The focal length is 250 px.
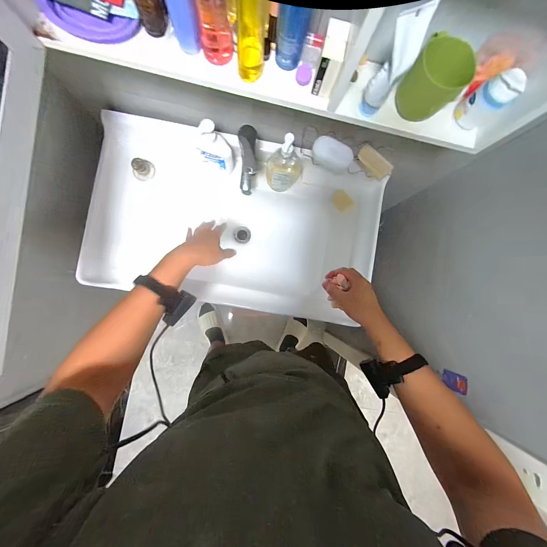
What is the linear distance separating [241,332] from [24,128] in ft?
4.02

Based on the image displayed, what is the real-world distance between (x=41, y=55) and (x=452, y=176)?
97.4cm

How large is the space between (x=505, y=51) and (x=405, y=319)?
2.376ft

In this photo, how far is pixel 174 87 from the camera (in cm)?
59.5

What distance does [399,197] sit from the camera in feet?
3.07

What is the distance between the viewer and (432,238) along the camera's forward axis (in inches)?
32.93

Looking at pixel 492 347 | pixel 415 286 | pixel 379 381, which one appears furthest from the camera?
pixel 415 286

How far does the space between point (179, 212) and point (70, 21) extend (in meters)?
0.47

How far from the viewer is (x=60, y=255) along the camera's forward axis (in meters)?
0.71

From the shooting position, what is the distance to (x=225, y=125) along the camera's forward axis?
68.4 centimetres

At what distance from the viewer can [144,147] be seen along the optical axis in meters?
0.71

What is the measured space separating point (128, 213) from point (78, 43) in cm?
41.0

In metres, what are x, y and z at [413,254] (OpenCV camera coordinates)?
(0.511, -0.069, 0.902)

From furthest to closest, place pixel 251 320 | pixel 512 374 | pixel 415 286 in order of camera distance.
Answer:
pixel 251 320 > pixel 415 286 > pixel 512 374

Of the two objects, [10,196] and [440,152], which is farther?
[440,152]

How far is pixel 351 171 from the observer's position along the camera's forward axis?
0.65 meters

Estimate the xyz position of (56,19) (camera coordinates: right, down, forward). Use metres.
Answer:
(-0.313, -0.366, 0.357)

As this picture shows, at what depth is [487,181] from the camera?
0.66 m

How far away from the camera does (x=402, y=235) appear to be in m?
0.94

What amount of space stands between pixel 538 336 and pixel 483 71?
480mm

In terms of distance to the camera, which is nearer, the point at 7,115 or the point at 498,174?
the point at 7,115

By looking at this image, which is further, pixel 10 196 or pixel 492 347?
pixel 492 347

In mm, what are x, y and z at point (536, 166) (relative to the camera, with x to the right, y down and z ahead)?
(570, -232, 538)
